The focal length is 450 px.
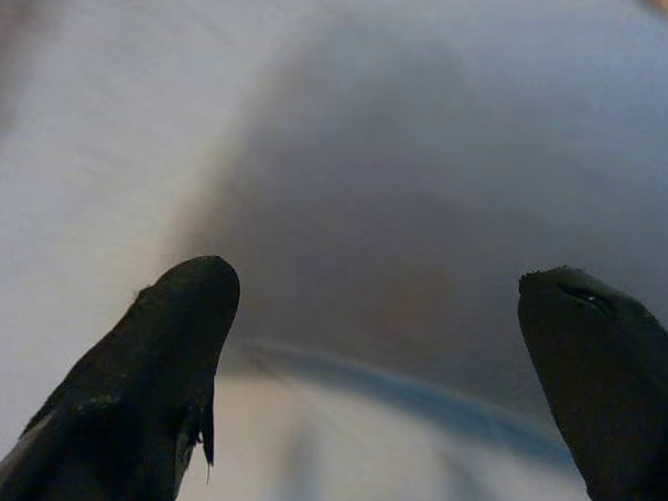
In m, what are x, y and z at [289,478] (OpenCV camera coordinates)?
(-0.024, 0.122, 0.246)

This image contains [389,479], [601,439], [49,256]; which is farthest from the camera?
[49,256]

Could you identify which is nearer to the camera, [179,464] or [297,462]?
[179,464]

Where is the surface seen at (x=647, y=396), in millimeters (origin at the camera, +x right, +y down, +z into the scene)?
(43, 20, 62)

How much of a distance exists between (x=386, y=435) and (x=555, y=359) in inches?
7.38

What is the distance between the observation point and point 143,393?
0.203 feet

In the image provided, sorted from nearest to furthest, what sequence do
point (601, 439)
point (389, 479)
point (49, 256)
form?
point (601, 439) → point (389, 479) → point (49, 256)

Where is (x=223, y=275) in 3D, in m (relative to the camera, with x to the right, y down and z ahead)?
(-0.023, 0.005, 0.095)

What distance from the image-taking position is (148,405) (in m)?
0.062

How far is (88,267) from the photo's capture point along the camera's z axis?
35.5 cm

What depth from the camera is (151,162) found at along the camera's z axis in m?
0.429

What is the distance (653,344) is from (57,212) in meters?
0.442

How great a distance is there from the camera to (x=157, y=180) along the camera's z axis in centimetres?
41.3

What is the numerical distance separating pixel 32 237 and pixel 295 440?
0.287 meters

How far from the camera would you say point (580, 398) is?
0.078 m

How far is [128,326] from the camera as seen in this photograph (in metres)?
0.071

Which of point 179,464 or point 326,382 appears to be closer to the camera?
point 179,464

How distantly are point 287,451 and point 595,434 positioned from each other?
209mm

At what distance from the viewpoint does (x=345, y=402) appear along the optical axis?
0.875ft

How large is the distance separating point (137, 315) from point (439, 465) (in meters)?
0.217

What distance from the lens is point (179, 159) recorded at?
427 millimetres

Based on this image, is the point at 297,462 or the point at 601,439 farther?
the point at 297,462
